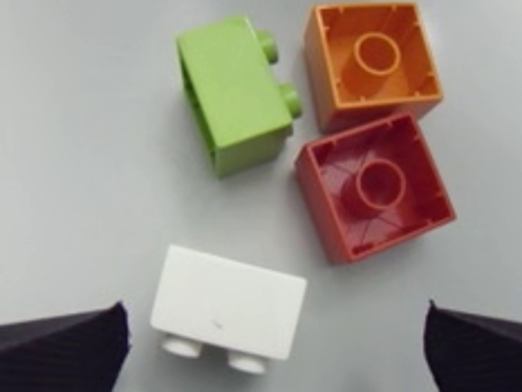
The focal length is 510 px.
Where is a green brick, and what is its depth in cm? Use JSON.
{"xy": [243, 104], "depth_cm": 11.7}
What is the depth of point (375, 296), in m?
0.143
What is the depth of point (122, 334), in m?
0.111
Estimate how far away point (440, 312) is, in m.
0.100
